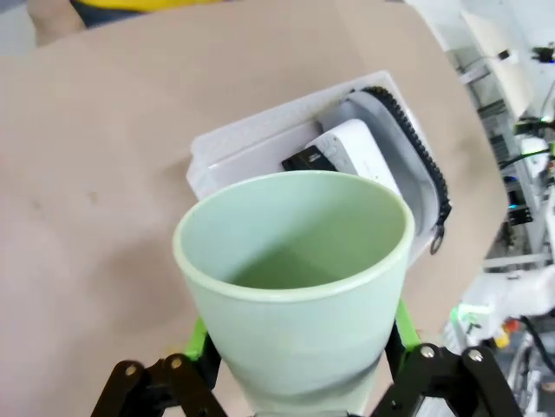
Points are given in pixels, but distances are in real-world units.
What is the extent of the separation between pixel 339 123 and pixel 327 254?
254 millimetres

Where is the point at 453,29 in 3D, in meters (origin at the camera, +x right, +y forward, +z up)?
(1.042, 1.442, 1.090)

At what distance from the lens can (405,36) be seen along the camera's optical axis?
1.859 ft

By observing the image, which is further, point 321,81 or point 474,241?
point 474,241

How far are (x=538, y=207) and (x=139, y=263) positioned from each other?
1936 mm

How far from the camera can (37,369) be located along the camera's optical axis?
0.197m

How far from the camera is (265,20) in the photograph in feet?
1.281

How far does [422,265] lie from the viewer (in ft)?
1.472

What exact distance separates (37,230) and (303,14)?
46.6 cm

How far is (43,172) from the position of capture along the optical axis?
0.233m

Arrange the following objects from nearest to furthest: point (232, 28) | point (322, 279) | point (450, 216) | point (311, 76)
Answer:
point (322, 279), point (232, 28), point (311, 76), point (450, 216)

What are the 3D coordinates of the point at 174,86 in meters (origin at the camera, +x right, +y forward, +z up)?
(-0.112, 0.311, 0.138)

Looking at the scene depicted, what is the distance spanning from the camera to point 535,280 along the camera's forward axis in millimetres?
542

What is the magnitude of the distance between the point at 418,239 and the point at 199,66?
327 millimetres

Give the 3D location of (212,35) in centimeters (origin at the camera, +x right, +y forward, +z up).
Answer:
(-8.2, 34.6, 22.3)

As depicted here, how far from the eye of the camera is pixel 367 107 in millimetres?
328

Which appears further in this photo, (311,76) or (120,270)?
(311,76)

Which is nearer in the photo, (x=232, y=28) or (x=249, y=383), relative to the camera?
(x=249, y=383)

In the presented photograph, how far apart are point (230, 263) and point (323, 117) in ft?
0.956

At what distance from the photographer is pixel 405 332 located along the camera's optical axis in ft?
0.346

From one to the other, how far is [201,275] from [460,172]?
0.621 m

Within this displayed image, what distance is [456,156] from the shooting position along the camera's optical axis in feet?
1.840

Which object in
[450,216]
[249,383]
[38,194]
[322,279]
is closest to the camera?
[249,383]
